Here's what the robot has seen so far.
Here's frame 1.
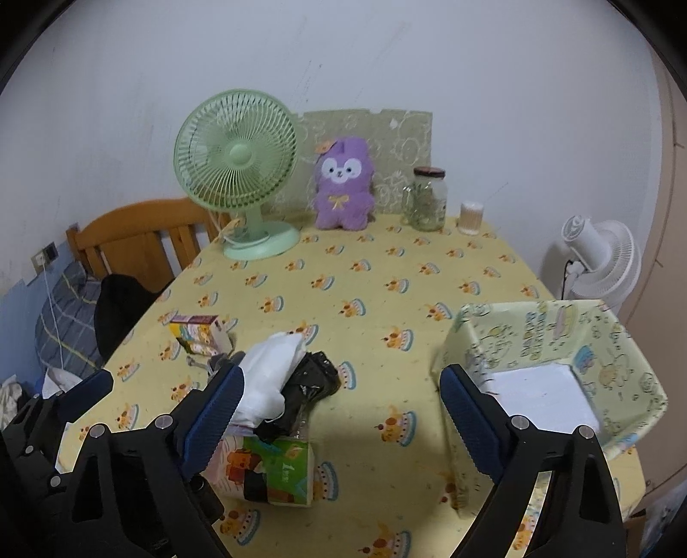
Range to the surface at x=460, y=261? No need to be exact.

About 45 centimetres.

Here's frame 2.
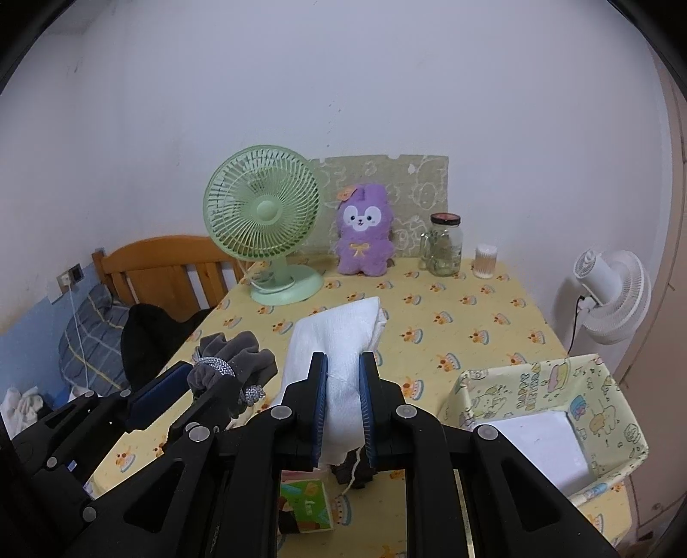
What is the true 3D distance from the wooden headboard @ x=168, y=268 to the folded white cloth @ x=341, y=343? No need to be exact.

About 94 centimetres.

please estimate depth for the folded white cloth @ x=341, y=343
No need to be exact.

About 13 centimetres.

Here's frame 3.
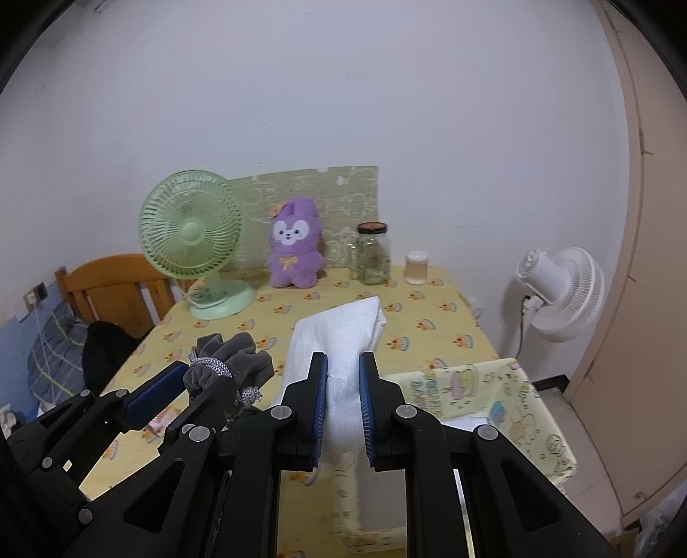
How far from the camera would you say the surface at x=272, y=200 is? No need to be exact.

About 65 centimetres.

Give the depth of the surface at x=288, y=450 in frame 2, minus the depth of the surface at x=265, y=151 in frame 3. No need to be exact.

-52 centimetres.

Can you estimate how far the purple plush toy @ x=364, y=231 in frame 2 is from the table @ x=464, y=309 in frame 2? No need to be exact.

About 28 centimetres.

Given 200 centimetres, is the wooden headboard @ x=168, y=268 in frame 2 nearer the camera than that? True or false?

True.

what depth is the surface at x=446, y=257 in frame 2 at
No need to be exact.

About 57 centimetres.

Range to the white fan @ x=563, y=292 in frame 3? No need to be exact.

About 53 centimetres.

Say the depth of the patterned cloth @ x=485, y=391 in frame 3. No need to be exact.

About 25 centimetres.

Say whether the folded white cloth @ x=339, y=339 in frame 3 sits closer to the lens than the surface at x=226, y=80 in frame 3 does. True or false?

True.

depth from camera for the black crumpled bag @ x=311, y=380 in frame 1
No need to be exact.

About 21 centimetres.

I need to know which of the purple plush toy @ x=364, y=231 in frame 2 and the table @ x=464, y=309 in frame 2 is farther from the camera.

The purple plush toy.

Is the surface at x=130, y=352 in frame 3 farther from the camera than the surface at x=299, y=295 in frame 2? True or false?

True.

